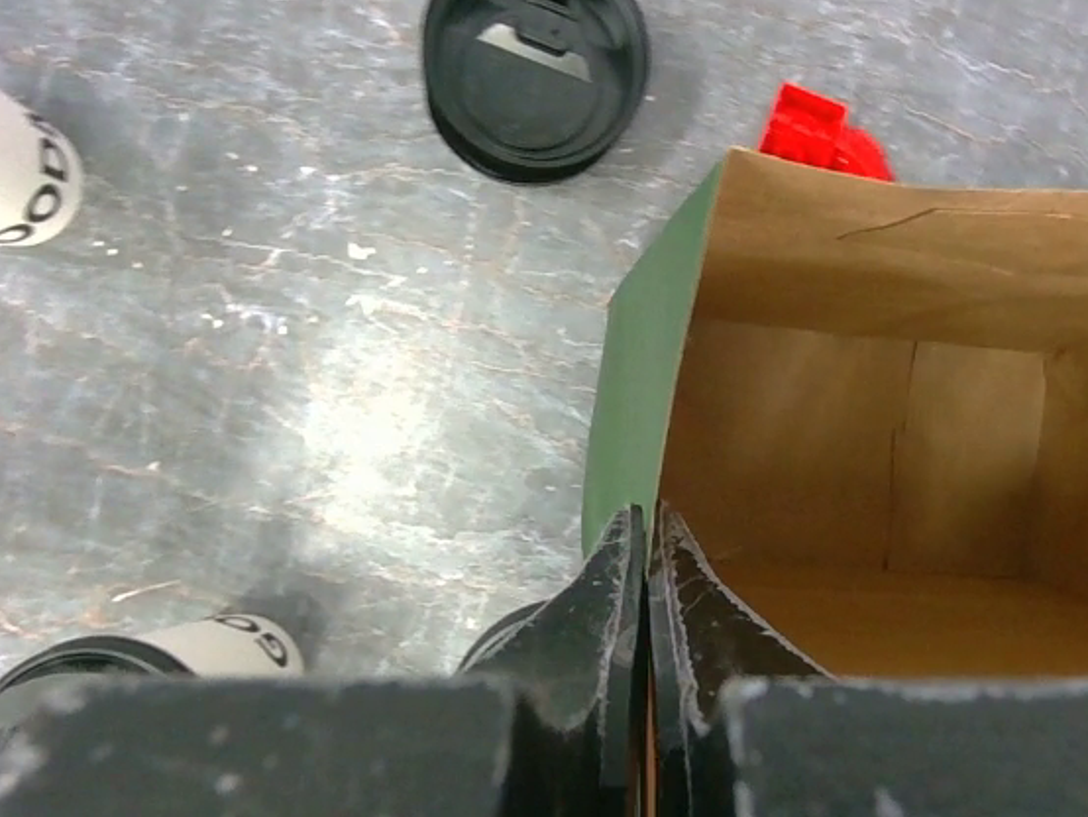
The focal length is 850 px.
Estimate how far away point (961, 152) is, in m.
0.400
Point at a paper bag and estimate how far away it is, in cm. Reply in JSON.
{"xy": [1049, 433], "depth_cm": 38.2}
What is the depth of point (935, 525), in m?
0.392
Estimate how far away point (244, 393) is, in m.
0.402
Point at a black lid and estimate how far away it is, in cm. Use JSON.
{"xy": [535, 36], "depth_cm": 35.2}
